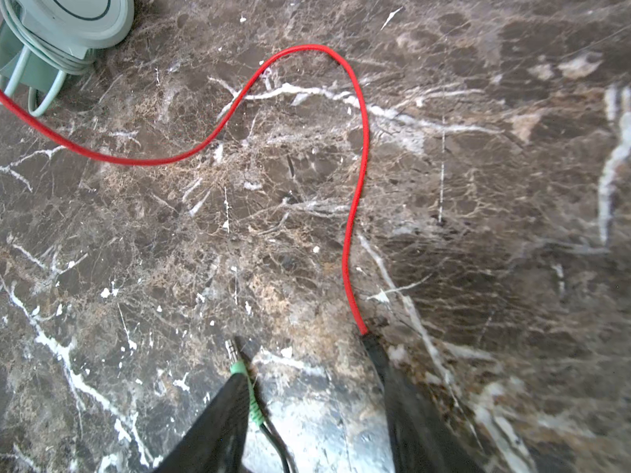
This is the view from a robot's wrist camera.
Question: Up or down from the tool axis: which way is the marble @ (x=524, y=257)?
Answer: up

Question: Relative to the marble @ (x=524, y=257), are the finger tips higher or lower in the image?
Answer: lower

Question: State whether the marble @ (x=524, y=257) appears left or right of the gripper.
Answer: right

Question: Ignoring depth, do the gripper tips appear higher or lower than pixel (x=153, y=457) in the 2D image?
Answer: higher

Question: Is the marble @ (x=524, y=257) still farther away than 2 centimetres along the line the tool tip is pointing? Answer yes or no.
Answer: yes

